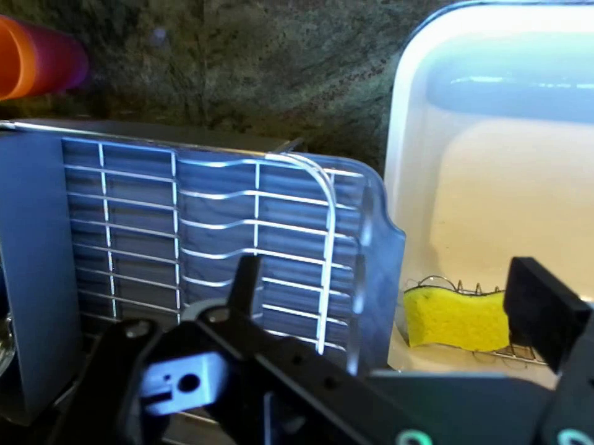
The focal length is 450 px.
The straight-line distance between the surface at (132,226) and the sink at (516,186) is 51 cm.
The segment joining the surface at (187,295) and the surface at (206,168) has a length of 15 cm.
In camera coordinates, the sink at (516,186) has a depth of 63 cm.
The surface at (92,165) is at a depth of 49 cm.
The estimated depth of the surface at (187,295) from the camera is 50 cm.
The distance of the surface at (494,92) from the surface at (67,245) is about 55 cm.
